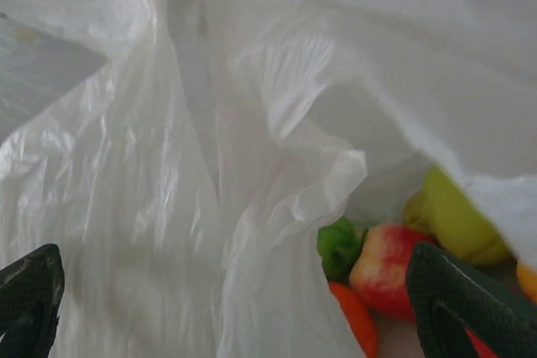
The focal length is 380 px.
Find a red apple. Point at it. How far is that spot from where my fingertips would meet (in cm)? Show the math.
Where the fingertips would meet: pixel (235, 263), depth ≈ 9.5 cm
Red apple: pixel (387, 268), depth ≈ 24.1 cm
Forward = object depth - fingertip depth = 24.1 - 9.5 = 14.6 cm
Right of the fingertips ≈ 9.9 cm
Down from the fingertips ≈ 5.7 cm
Distance = √(forward² + right² + down²) = √(14.6² + 9.9² + 5.7²) = 18.5 cm
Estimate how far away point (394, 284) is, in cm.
23.5
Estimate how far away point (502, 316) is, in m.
0.062
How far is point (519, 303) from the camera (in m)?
0.063
